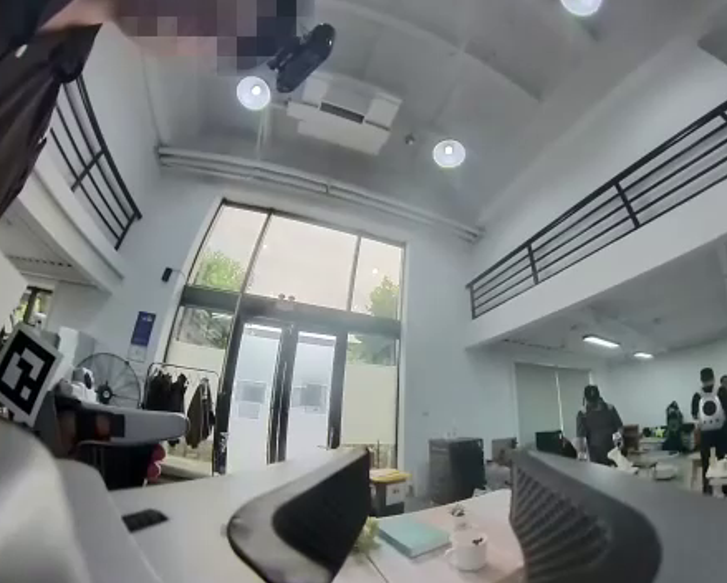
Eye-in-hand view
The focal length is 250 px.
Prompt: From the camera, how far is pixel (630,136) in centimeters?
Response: 176 cm

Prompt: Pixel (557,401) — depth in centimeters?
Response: 425 cm

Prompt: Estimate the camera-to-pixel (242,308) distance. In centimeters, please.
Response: 388 cm

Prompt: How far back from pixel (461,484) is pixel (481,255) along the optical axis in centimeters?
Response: 232 cm

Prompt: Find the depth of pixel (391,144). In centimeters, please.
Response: 478 cm

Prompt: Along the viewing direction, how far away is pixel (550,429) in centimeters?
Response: 389 cm

